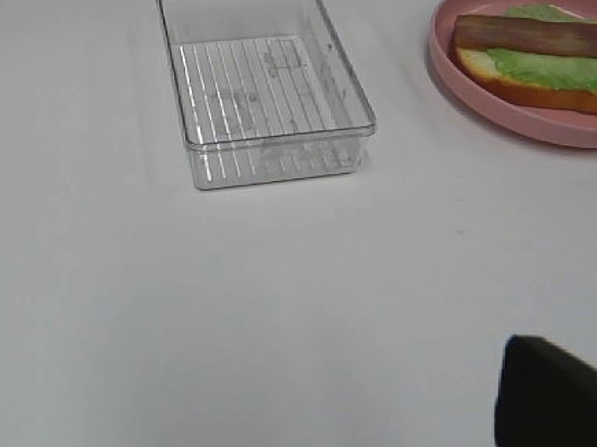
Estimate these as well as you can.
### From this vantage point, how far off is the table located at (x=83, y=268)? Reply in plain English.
The camera is 42.7 centimeters from the table located at (x=83, y=268).

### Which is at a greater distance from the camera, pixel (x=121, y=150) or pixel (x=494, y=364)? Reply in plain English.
That's pixel (x=121, y=150).

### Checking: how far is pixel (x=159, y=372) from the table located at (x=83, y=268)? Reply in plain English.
Close to 9.1 centimeters.

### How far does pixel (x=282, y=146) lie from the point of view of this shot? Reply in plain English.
Estimated at 46.5 centimeters.

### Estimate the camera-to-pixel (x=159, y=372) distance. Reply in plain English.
I'd estimate 38.7 centimeters.

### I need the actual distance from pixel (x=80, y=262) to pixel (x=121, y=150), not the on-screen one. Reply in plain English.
Close to 10.5 centimeters.

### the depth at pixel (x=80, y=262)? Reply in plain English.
Around 43.0 centimeters.

